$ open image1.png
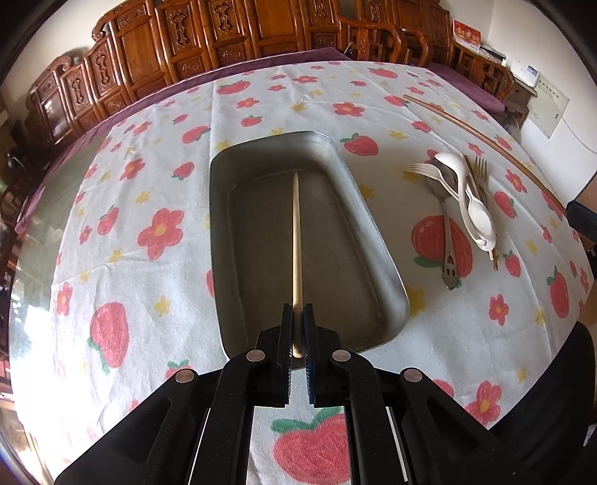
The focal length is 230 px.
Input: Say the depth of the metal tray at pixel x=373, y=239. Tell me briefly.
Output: I'd estimate 0.168 metres.
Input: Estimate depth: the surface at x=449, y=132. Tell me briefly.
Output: Somewhere near 0.304 metres.
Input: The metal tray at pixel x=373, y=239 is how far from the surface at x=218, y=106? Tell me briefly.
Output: The distance is about 0.400 metres.
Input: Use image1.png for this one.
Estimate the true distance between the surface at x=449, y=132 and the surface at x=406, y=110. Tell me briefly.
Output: Around 0.089 metres, point to point.
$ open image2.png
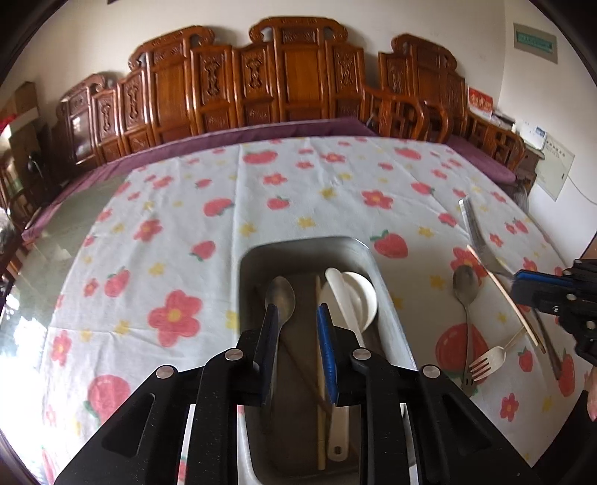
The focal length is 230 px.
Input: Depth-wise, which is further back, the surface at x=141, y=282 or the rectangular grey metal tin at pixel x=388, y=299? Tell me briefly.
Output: The surface at x=141, y=282 is the more distant one.
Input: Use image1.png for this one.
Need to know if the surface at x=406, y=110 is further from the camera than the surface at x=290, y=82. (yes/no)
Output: No
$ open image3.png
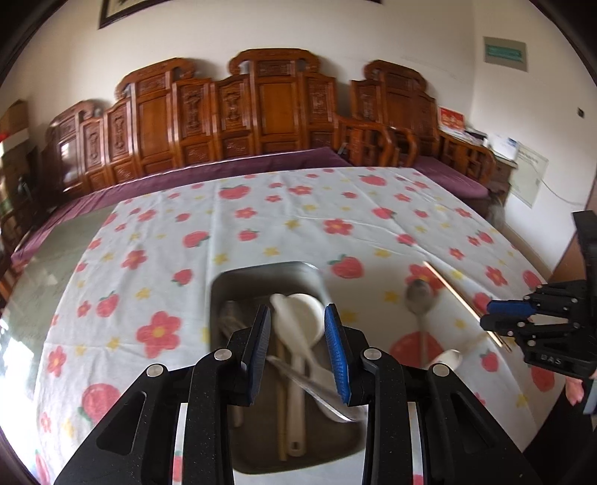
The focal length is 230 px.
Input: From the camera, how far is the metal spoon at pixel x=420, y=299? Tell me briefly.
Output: Its depth is about 0.271 metres.
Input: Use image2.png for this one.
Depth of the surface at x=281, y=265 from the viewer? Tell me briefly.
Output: It's about 0.233 metres away.
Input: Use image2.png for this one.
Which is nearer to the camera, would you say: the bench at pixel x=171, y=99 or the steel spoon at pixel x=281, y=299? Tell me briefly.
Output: The steel spoon is nearer.
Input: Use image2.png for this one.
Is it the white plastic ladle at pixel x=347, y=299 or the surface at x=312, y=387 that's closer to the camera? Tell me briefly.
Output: Going with the surface at x=312, y=387.
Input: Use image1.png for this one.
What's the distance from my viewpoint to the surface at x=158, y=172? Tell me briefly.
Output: It's 0.287 metres away.
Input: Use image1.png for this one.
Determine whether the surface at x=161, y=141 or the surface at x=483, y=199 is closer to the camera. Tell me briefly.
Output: That would be the surface at x=483, y=199.
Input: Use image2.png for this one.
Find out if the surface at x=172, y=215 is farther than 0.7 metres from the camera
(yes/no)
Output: No
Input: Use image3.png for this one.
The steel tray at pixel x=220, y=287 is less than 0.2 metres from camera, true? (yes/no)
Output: No
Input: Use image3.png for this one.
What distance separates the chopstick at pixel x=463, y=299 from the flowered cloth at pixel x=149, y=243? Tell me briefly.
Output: Roughly 0.560 metres in a straight line.
